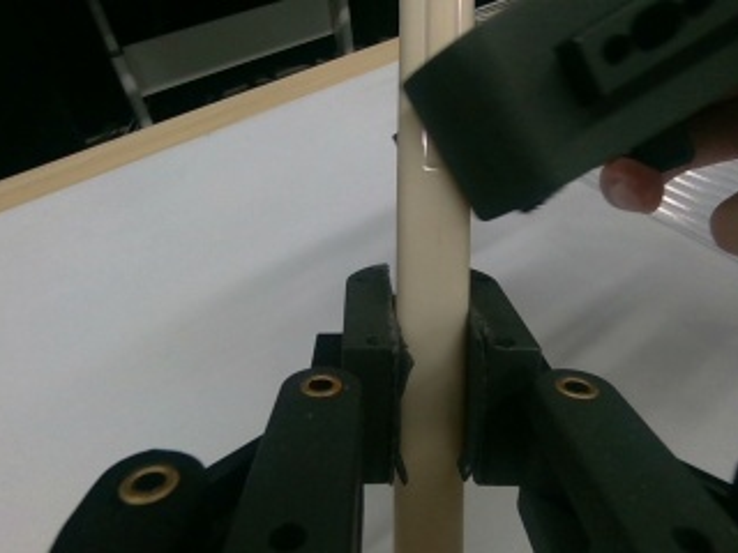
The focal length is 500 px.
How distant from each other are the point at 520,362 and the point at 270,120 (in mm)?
356

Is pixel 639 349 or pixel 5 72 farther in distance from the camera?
pixel 5 72

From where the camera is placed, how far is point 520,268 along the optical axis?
0.824ft

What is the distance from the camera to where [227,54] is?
1.558 metres

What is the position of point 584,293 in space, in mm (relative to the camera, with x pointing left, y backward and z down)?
(-102, -235, 8)

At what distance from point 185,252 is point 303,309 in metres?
0.089

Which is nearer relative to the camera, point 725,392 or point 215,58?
point 725,392

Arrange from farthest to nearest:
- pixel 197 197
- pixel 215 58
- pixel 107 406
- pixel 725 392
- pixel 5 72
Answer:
pixel 215 58
pixel 5 72
pixel 197 197
pixel 107 406
pixel 725 392

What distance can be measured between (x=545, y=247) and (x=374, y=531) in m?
0.163

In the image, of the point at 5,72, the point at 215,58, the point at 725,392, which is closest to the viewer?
the point at 725,392

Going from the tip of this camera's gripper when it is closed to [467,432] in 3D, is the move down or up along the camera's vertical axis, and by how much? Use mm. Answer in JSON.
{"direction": "down", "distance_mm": 19}

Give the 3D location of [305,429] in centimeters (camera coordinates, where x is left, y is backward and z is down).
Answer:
(0.8, -6.3, 1.9)

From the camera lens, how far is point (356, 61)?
18.03 inches

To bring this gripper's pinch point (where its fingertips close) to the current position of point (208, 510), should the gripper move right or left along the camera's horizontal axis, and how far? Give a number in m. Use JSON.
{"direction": "left", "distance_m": 0.030}

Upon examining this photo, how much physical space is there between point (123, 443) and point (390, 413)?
17.0cm

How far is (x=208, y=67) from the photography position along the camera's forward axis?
5.094ft

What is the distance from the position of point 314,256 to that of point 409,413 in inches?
7.58

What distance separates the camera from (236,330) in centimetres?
24.2

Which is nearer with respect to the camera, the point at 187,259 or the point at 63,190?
the point at 187,259

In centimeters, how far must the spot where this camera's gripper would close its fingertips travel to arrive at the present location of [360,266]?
15.3

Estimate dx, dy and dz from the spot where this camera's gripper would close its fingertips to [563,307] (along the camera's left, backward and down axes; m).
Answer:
(-0.080, -0.117, 0.007)

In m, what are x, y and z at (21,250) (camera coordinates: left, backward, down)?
(0.213, -0.307, -0.016)

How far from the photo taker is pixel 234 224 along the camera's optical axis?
0.989ft

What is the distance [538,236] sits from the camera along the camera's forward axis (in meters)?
0.267

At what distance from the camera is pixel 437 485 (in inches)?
3.46

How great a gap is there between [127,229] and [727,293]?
1.072ft

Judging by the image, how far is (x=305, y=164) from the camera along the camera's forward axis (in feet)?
1.114
